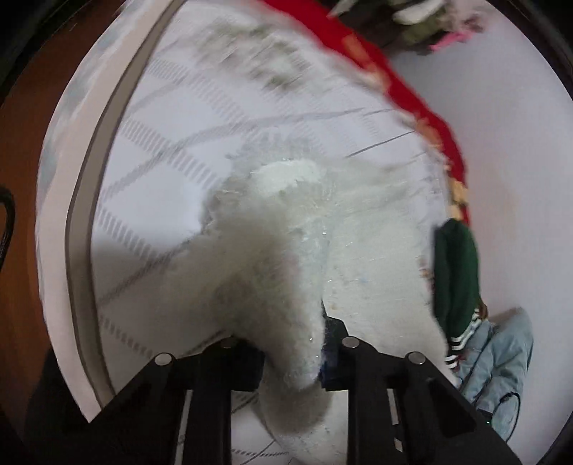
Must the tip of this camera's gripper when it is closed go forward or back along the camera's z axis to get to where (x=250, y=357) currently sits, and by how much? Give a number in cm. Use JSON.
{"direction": "back", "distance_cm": 4.9}

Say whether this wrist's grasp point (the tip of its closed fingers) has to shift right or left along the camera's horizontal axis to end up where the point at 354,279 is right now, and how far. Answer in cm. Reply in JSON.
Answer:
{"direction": "right", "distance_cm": 6.4}

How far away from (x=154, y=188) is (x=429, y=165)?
60.1 centimetres

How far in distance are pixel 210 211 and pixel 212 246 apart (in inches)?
1.08

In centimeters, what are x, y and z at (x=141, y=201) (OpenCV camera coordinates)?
(-8.9, -2.5, 10.7)

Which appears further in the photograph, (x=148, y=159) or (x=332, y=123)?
(x=332, y=123)

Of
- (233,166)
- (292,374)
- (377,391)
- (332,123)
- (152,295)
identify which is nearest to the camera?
(377,391)

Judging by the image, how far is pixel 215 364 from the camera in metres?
0.07

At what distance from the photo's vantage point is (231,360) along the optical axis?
0.08 meters

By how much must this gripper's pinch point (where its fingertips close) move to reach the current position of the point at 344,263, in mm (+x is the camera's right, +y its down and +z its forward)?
(53, -15, 67)

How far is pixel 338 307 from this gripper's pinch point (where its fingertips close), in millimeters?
76

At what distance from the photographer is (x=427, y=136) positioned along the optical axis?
497 millimetres

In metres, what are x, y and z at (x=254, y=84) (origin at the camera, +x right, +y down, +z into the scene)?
(-0.031, -0.143, 0.155)

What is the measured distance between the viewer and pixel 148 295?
106 mm

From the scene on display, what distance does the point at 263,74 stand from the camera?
6.40 inches

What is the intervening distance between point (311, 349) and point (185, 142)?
144 mm

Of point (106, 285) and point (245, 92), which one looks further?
point (245, 92)

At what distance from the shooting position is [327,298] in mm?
182

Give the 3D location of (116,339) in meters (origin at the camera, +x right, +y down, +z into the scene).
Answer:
(-0.103, 0.058, 0.089)

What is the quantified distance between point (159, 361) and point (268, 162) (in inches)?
5.88

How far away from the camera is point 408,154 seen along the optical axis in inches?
14.31

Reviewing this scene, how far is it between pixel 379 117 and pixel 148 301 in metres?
0.40

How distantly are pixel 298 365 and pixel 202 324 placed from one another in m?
0.07

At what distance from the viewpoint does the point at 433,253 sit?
399mm

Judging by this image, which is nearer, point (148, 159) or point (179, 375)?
point (179, 375)

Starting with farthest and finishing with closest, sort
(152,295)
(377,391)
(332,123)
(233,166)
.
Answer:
(332,123)
(233,166)
(152,295)
(377,391)

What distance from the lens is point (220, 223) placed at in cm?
12.4
